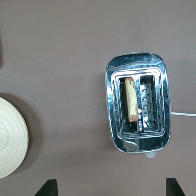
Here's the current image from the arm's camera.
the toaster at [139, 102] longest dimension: 24.4 cm
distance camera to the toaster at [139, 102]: 45.8 cm
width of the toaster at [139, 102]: 15.5 cm
